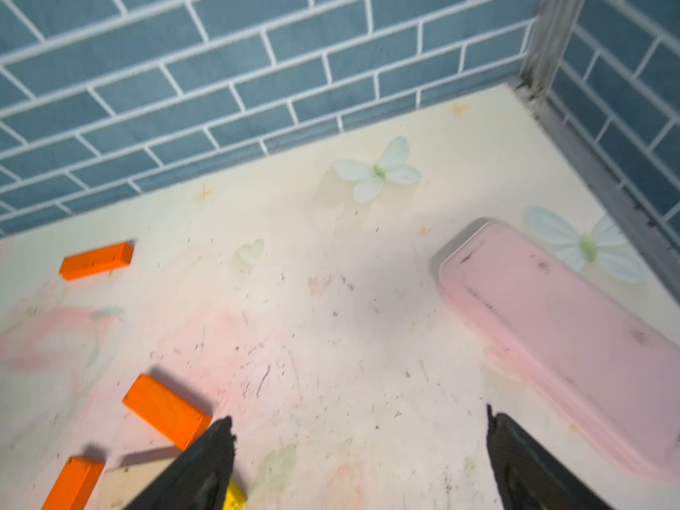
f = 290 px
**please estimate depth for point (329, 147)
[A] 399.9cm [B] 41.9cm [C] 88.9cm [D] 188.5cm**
[B]

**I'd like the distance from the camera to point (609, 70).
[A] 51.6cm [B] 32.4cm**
[B]

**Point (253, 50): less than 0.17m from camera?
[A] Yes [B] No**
[B]

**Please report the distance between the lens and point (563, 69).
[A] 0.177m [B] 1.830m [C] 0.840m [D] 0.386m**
[D]

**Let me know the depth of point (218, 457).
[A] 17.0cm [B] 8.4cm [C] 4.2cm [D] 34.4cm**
[B]

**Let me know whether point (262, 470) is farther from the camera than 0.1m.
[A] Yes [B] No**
[A]

